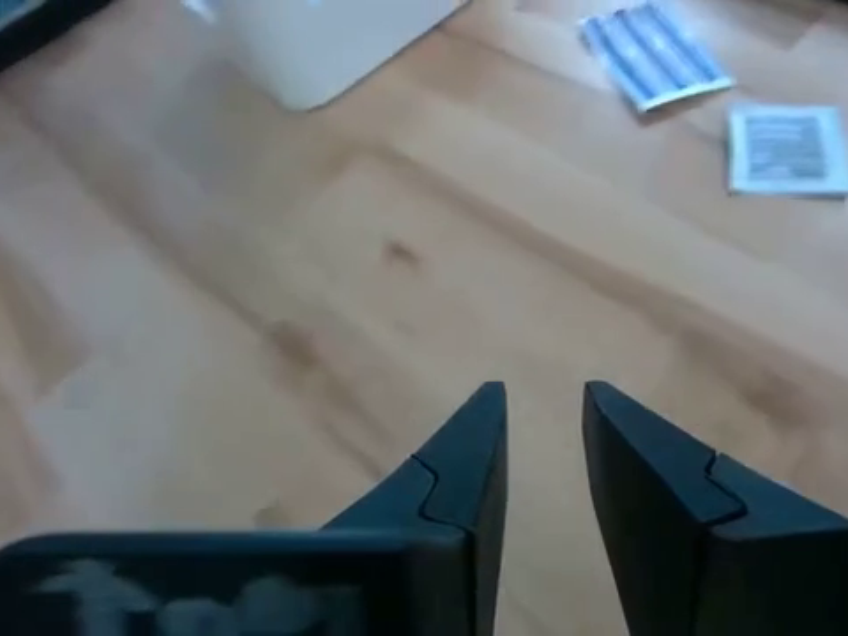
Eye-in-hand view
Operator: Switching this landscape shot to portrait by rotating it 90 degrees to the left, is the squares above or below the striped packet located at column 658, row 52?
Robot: above
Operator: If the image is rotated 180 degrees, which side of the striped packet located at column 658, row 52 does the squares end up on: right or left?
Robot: left
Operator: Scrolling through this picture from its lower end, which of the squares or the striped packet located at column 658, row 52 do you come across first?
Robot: the squares
